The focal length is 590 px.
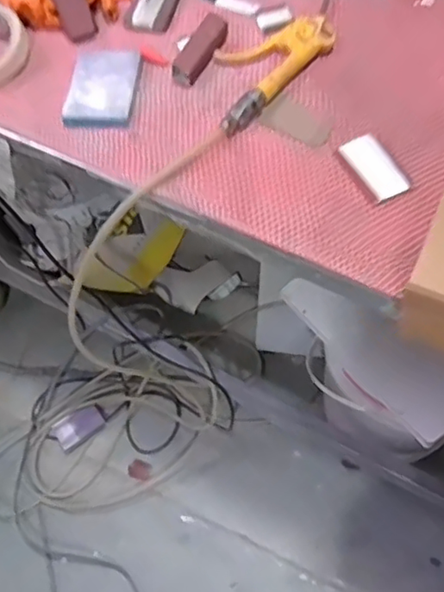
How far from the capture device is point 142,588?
1.089 metres

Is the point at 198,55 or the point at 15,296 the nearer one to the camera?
the point at 198,55

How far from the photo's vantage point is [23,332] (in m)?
1.314

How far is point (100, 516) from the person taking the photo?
3.756 ft

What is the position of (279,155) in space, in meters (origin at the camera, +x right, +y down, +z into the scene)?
(0.056, -0.136, 0.572)

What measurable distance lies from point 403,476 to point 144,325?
62.0cm

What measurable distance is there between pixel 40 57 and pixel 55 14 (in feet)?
0.167

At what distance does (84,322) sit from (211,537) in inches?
18.73

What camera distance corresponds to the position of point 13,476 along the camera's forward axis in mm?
1183

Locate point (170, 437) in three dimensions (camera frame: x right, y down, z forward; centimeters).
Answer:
(-10.5, 28.6, 119.7)

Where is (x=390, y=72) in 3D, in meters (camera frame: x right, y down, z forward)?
(0.177, -0.234, 0.617)

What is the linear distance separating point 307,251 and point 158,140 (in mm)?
198

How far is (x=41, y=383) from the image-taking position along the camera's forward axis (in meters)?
1.262

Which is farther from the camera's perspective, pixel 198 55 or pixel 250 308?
pixel 250 308

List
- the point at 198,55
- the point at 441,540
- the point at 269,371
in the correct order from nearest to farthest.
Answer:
the point at 198,55
the point at 441,540
the point at 269,371

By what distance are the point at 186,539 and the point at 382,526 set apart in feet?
1.219

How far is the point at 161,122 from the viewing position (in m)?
0.603

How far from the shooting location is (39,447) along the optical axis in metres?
1.208

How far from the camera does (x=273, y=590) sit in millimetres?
1082

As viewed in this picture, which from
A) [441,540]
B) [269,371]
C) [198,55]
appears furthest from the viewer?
[269,371]

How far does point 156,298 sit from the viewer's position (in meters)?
1.346

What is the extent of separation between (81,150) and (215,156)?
0.448ft

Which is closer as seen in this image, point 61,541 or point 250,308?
point 61,541
